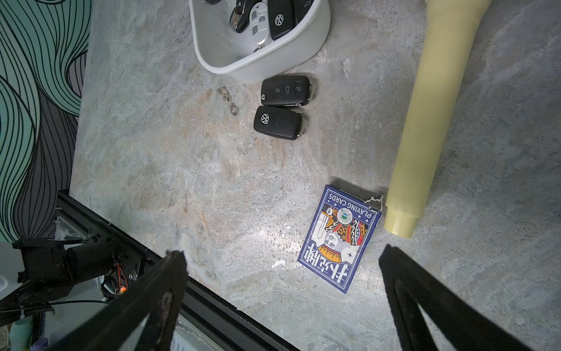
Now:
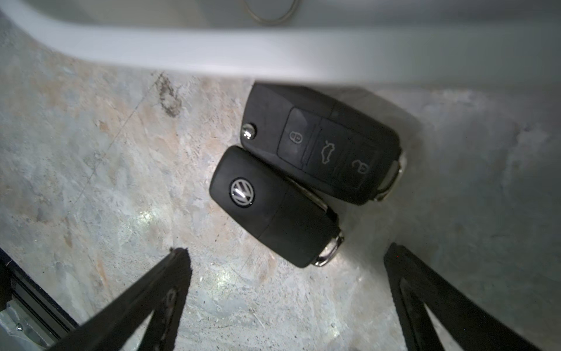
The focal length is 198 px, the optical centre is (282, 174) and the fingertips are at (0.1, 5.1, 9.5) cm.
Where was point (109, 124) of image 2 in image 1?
[209, 132]
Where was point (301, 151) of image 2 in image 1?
[280, 93]
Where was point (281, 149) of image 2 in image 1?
[274, 97]
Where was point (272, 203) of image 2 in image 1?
[275, 117]
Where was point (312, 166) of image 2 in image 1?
[284, 97]
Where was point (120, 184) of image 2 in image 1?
[214, 157]
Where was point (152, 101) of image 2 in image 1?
[227, 113]
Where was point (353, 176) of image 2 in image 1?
[295, 95]
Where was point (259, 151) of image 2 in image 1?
[268, 103]
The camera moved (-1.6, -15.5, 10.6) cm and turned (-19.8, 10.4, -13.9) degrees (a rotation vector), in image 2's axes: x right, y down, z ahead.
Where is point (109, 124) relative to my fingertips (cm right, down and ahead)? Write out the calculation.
In image 1: (209, 132)
Lens distortion: small
Corrected for the turn = (209, 132) rotated by (19.8, -10.4, 13.9) degrees = (173, 16)
Shift in y = 16 - 124 = -108 px
Pixels from centre = 16 - 174 = -158 px
Depth = (focal length * move down - pixels from centre * move ahead) / shift = (198 * (-15.5) - (-158) * 10.6) / (-108) = (-3069 - (-1674.8)) / (-108) = -1394.2 / (-108) = 12.9 cm
Right of the camera ~ -11.4 cm
Down from the camera ~ -3.1 cm
From the fingertips = (right, down, depth) - fingertips = (-11.4, -3.1, 12.9) - (0.1, 5.1, 9.5) = (-11.5, -8.2, 3.4) cm
Is that point where the fingertips would close? no
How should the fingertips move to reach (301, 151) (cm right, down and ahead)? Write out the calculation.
In image 1: (280, 93)
Lens distortion: small, but non-square pixels can throw off triangulation
Depth by eye ~ 8.3 cm
Right of the camera = (x - centre x) * depth / focal length = (301 - 282) * 8.3 / 198 = 0.8 cm
Down from the camera = (y - centre y) * depth / focal length = (151 - 174) * 8.3 / 198 = -1.0 cm
From the fingertips = (right, down, depth) - fingertips = (0.8, -1.0, 8.3) - (0.1, 5.1, 9.5) = (0.7, -6.1, -1.2) cm
Is that point where the fingertips would close? no
